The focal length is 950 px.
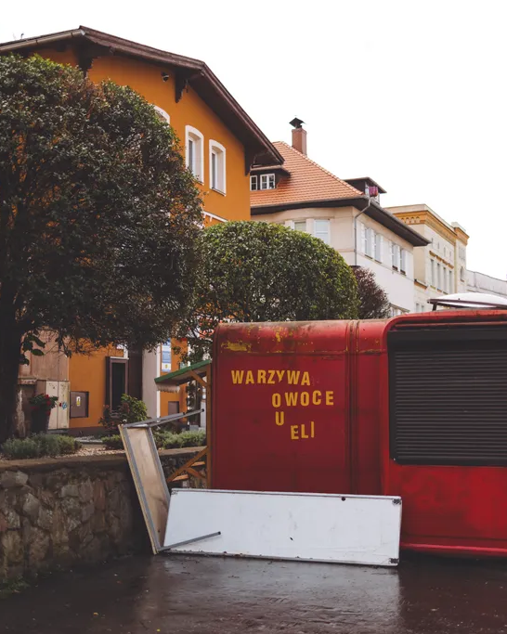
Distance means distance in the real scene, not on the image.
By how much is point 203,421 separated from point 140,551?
10.5 meters

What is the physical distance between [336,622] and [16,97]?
6718mm

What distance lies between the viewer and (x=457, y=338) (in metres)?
9.56

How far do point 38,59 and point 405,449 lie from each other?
617cm

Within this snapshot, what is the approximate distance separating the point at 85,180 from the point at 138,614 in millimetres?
5004

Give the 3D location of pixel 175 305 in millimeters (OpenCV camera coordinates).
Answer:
(-945, -136, 11562)

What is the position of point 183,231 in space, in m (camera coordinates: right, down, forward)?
(-0.83, -1.02, 11.27)

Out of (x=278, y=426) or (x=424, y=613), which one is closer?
(x=424, y=613)

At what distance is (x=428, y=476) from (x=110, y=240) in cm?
424

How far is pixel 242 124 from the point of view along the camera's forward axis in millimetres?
30921

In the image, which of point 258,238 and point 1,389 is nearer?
point 1,389

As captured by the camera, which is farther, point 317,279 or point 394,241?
point 394,241

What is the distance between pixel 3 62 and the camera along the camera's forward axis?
35.8 ft

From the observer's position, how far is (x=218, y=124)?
99.2 feet

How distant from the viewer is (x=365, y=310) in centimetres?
3744

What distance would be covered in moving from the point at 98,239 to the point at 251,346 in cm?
214

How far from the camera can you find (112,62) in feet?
80.1

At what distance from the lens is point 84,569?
9.17 metres

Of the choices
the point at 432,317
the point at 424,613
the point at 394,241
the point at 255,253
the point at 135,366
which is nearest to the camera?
the point at 424,613

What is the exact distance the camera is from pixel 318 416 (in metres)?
10.7

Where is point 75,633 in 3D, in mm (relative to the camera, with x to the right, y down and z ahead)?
(-1250, 2226, 6691)

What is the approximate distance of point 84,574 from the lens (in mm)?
8939

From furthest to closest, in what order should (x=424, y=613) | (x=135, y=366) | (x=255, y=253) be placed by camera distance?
(x=135, y=366) → (x=255, y=253) → (x=424, y=613)
